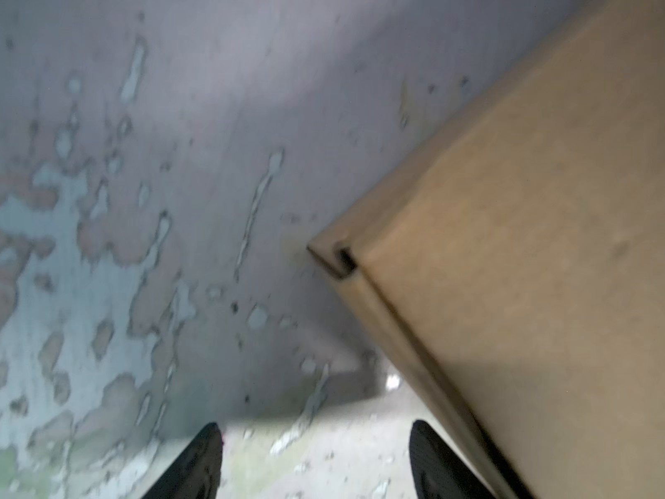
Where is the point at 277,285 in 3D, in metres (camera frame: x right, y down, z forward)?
(-0.020, 0.012, 0.095)

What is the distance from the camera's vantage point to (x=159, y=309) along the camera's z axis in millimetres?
88

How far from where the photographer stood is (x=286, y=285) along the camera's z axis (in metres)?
0.096

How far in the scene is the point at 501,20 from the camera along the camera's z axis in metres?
0.100

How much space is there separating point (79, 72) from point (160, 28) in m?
0.026

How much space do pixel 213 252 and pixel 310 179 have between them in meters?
0.039

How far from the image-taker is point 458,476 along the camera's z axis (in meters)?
0.066

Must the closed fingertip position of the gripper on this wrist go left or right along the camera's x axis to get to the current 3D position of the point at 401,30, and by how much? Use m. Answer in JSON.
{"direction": "right", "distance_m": 0.028}

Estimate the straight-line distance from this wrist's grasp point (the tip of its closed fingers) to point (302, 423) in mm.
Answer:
15

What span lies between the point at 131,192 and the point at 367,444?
0.396ft

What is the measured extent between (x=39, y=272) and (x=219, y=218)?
57 mm

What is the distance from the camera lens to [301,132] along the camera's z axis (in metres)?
0.092

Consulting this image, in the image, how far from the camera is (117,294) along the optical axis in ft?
0.280

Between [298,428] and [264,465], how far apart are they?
0.75 inches

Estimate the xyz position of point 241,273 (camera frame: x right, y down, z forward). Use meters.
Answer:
(-0.031, 0.008, 0.092)

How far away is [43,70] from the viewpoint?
7.6 cm

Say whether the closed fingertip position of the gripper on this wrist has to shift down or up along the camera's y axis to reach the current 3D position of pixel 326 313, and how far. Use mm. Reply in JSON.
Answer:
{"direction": "up", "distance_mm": 36}

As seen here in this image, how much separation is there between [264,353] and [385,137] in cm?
8.1

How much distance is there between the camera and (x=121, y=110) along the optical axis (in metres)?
0.081

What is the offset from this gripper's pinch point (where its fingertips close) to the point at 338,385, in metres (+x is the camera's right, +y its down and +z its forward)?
(0.009, -0.010, 0.014)

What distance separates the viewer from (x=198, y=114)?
0.085m

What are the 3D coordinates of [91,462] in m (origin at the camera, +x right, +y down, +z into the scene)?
(-0.086, 0.071, 0.089)
